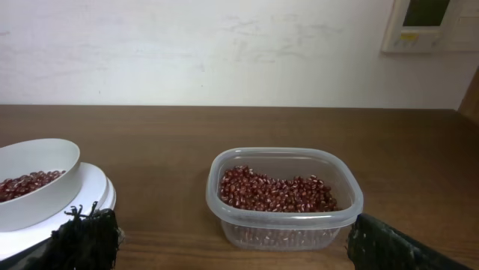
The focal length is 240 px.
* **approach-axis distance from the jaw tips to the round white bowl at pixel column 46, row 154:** 20.0 centimetres
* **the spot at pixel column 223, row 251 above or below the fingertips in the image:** below
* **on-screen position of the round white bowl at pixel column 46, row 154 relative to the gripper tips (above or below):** above
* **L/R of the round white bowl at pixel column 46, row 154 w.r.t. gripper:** left
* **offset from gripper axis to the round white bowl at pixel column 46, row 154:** left by 25.0 centimetres / down by 8.2 centimetres
